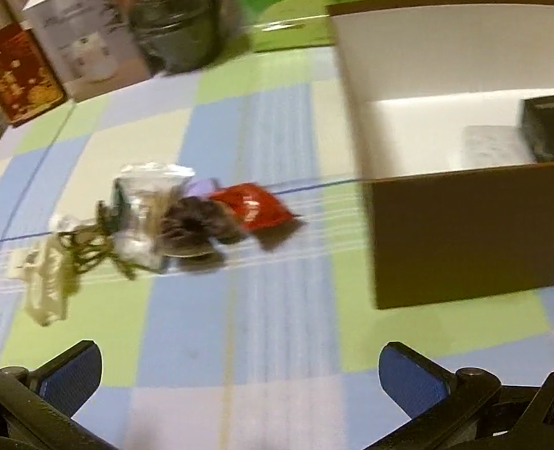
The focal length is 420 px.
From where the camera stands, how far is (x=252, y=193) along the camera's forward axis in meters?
0.33

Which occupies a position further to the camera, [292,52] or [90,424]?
[292,52]

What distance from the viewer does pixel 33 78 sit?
1.738 ft

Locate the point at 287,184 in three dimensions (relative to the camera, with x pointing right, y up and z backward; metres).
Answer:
(0.009, 0.035, -0.366)

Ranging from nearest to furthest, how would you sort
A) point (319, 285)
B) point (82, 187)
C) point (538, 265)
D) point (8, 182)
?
point (538, 265) < point (319, 285) < point (82, 187) < point (8, 182)

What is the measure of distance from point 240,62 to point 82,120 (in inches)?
9.04

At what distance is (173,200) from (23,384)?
0.28m

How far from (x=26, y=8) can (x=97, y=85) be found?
16.0 cm

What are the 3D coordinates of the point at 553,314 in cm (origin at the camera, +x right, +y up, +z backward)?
(18.4, -5.6, -23.4)

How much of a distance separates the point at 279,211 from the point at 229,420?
0.515 ft

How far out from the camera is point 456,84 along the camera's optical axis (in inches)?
15.27

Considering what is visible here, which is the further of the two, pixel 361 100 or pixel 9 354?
pixel 361 100

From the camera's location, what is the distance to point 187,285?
316 millimetres

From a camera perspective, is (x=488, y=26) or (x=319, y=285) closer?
(x=319, y=285)

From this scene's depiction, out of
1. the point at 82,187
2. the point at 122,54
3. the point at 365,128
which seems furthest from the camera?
the point at 122,54

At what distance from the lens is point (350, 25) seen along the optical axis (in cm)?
35.2

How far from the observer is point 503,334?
0.24 meters

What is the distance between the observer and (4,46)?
474 mm

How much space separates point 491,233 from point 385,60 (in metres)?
0.23

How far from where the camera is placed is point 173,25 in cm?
47.9

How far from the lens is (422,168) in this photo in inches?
13.49

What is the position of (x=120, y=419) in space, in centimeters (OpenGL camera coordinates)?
(-10.2, -12.9, -24.7)
